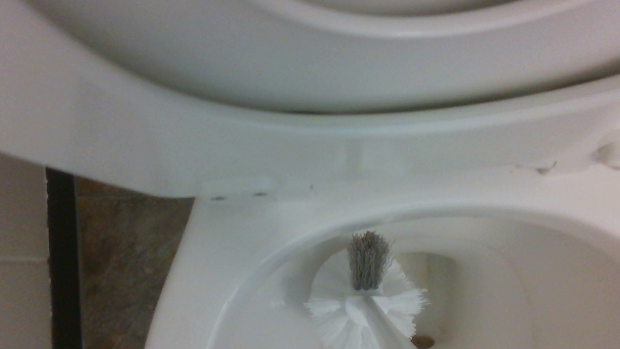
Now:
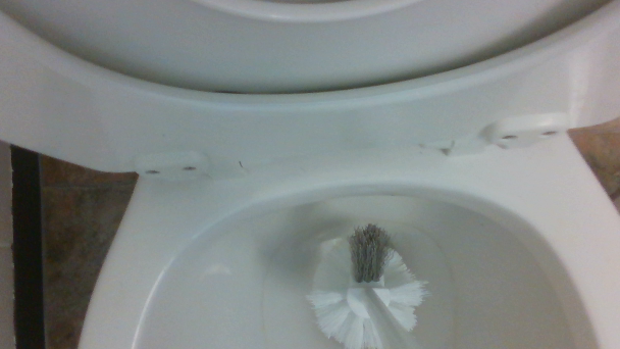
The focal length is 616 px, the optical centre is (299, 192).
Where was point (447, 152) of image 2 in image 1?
[543, 172]
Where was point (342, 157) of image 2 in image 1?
[423, 175]
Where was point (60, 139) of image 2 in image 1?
[118, 166]
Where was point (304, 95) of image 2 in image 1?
[404, 113]
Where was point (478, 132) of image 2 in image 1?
[593, 148]
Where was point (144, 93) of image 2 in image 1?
[220, 116]
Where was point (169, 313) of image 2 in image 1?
[228, 347]
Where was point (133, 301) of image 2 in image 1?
[192, 338]
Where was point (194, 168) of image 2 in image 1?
[264, 194]
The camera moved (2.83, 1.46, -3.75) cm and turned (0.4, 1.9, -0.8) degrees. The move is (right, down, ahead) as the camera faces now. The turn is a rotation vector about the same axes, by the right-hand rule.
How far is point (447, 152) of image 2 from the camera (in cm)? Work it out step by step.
Match in image 1: (543, 172)
Lens distortion: small
Without the rotation = (543, 172) rotated by (-0.4, -1.9, 0.8) degrees = (520, 180)
Disparity in x = 520 - 447 = 73 px
Pixels from centre = 520 - 299 = 221 px
Depth = (focal length * move right - pixels from centre * move ahead) / disparity = (616 * 2.83 - 221 * (-3.75)) / 73 = (1743.28 - (-828.75)) / 73 = 2572.03 / 73 = 35.2 cm
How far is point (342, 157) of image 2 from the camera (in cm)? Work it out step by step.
Match in image 1: (423, 175)
Lens distortion: small
Without the rotation = (423, 175) rotated by (-0.4, -1.9, 0.8) degrees = (402, 181)
Disparity in x = 402 - 342 = 60 px
Pixels from centre = 402 - 299 = 103 px
Depth = (focal length * move right - pixels from centre * move ahead) / disparity = (616 * 2.83 - 103 * (-3.75)) / 60 = (1743.28 - (-386.25)) / 60 = 2129.53 / 60 = 35.5 cm
